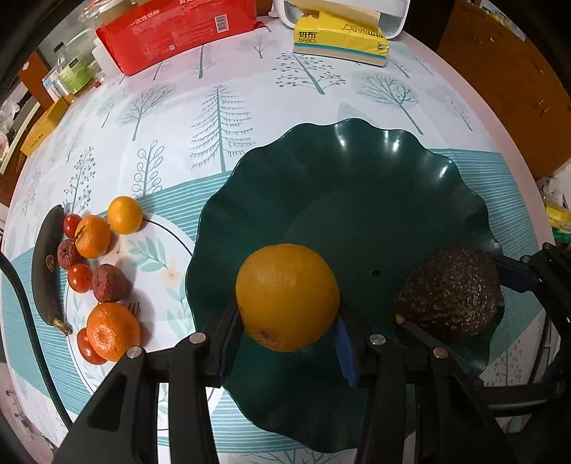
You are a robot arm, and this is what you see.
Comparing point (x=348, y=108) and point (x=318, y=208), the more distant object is point (x=348, y=108).
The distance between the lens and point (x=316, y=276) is 9.2cm.
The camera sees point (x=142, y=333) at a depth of 13.6cm.
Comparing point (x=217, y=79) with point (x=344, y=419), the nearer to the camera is point (x=344, y=419).
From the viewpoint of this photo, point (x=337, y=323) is 9.4cm away.
